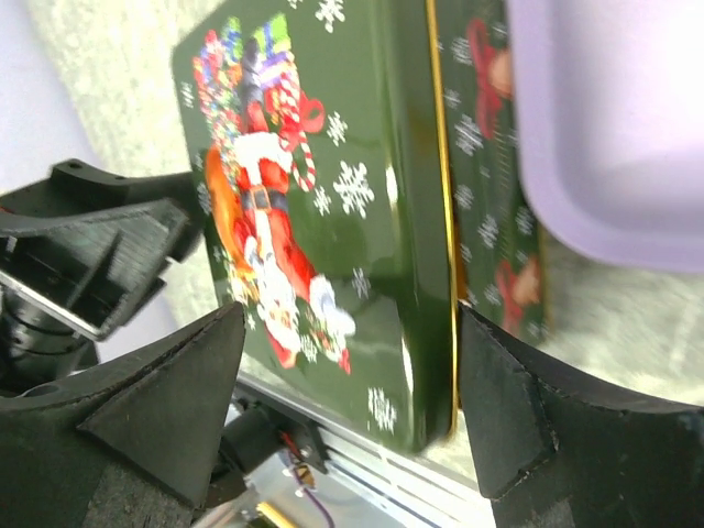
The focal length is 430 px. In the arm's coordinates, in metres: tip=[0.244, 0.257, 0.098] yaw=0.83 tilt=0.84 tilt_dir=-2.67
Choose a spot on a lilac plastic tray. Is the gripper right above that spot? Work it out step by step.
Lilac plastic tray: at (609, 74)
Going straight down, the gripper lands at: (355, 309)
Gap right in the image ~ 0.032 m
Gap up in the image ~ 0.071 m
Image right, in the arm's axes = (cos(yaw), sin(yaw)) = (cos(0.83), sin(0.83)) = (0.675, 0.738)
Image up, in the arm's axes = (-sin(yaw), cos(yaw)) = (-0.738, 0.675)
Move = gap right * image right + gap up * image up = 0.032 * (0.675, 0.738) + 0.071 * (-0.738, 0.675) = (-0.031, 0.072) m
Target = tip + move = (0.244, 0.257) + (-0.031, 0.072) = (0.213, 0.329) m
Length of the move = sqrt((-0.031)**2 + 0.072**2) = 0.078 m
Lined up (within 0.02 m)? 0.078 >= 0.02, so no
